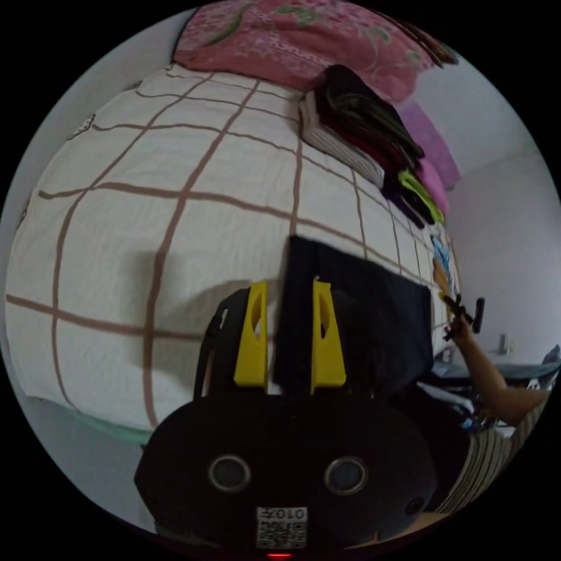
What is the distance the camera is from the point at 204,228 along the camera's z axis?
0.646 ft

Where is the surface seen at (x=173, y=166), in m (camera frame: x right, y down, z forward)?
(-0.176, -0.188, 0.182)

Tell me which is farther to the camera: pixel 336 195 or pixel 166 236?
pixel 336 195

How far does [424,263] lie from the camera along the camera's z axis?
531 mm

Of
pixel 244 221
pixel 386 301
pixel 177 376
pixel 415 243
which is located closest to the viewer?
pixel 177 376

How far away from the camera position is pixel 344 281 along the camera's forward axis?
10.54 inches

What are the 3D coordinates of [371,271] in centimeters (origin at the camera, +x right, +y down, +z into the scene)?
(17.9, -3.0, 31.0)

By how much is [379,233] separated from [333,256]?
0.228 metres

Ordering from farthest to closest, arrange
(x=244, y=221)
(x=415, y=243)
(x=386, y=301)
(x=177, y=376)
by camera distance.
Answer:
1. (x=415, y=243)
2. (x=386, y=301)
3. (x=244, y=221)
4. (x=177, y=376)

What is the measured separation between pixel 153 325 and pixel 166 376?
0.211 ft

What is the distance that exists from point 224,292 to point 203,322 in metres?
0.046

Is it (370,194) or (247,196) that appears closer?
(247,196)

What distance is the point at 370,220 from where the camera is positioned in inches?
14.55

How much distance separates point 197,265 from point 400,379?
20.07 inches

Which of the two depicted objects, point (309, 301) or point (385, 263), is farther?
point (385, 263)

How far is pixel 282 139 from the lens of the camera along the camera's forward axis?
0.967 ft

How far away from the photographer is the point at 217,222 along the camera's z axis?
20.6 cm

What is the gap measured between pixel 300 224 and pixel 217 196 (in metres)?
0.141

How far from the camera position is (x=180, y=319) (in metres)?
0.170

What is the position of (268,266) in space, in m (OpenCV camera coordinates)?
(-0.023, -0.027, 0.229)

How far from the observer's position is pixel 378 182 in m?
0.419

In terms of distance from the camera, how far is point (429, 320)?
0.444 meters

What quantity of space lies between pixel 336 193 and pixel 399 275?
26.8 centimetres
